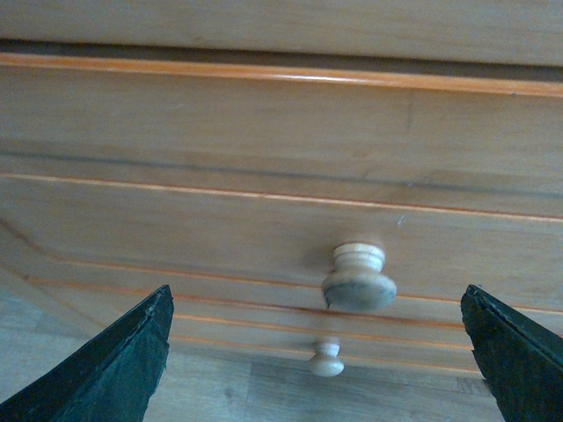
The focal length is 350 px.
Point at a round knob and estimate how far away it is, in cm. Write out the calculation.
Position in the image: (325, 364)
Edge pixels: (310, 359), (339, 359)
Size in pixels = 339 − 310 = 29 px
Physical size ≈ 2.1 cm
Distance from the camera = focal length × physical size ÷ size in pixels = 350 × 2.1 ÷ 29 = 25.3 cm
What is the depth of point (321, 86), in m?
0.071
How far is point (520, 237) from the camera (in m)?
0.105
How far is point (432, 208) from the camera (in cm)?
9.8
